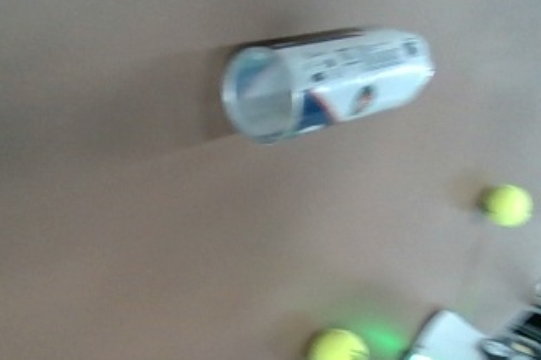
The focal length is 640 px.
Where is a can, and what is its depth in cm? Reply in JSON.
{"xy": [286, 90], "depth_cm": 49.5}
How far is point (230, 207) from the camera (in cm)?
58.6
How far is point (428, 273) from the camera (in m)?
1.013
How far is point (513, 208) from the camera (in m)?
1.043
